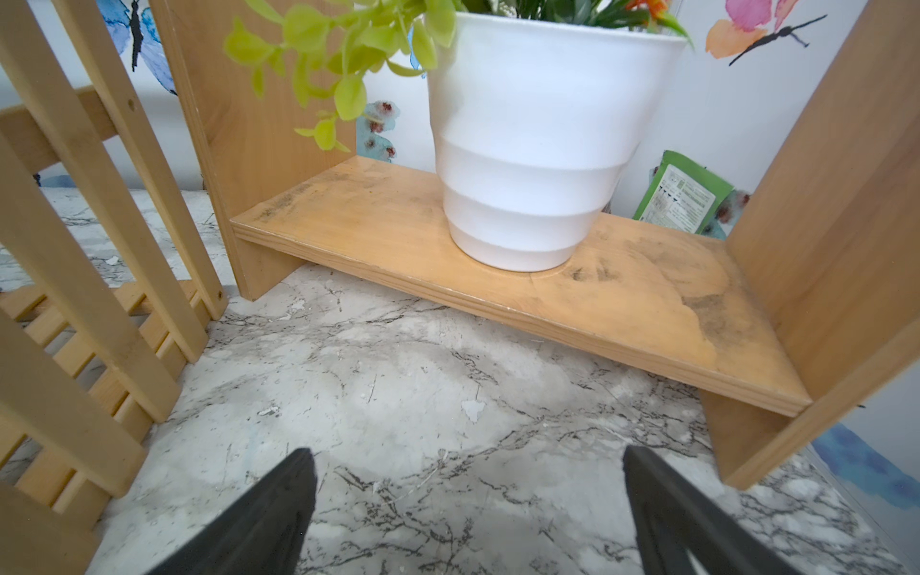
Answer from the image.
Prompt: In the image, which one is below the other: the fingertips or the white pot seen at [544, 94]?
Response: the fingertips

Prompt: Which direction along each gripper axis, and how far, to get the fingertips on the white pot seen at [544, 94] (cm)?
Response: right by 3.2 cm, up by 9.4 cm and forward by 8.5 cm

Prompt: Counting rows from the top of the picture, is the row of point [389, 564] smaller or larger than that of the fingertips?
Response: larger

